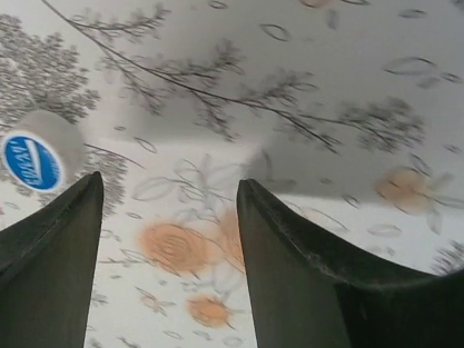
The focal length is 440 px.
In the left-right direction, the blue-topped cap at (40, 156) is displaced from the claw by 5 centimeters to the left.
